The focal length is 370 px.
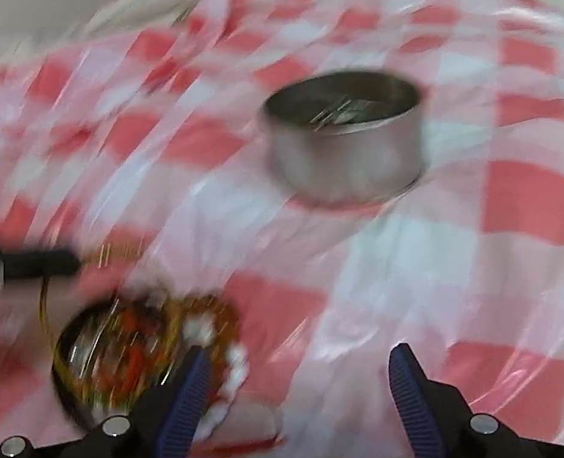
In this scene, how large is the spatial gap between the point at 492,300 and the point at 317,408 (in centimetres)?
8.6

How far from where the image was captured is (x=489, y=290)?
0.465 ft

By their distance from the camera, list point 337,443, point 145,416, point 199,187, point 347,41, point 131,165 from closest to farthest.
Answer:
point 145,416 → point 337,443 → point 199,187 → point 131,165 → point 347,41

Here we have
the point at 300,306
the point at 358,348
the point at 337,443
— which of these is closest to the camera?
the point at 337,443

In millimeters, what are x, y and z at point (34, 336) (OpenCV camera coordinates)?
(-151, 61, 182)

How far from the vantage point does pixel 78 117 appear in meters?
0.361

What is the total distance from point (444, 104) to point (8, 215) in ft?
1.372

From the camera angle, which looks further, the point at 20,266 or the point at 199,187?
the point at 199,187

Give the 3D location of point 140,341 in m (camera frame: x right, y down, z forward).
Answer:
(-0.064, 0.050, 0.154)

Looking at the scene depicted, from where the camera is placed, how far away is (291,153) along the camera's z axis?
8.02 inches

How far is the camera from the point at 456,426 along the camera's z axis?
0.071 metres

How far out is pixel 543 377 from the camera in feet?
0.354

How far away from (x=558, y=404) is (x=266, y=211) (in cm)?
17.9

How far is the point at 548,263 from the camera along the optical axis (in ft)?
0.444

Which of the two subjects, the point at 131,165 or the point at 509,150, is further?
the point at 131,165

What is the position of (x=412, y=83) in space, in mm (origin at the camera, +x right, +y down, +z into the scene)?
(80, -92, 210)

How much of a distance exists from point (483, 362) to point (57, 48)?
0.603 meters

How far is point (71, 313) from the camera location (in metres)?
0.188

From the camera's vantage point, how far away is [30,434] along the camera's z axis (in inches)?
5.21

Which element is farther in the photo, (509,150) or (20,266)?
(509,150)

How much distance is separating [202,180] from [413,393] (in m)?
0.186

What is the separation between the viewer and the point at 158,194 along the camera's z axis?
23.6 centimetres

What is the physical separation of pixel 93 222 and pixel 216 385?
16.0 centimetres
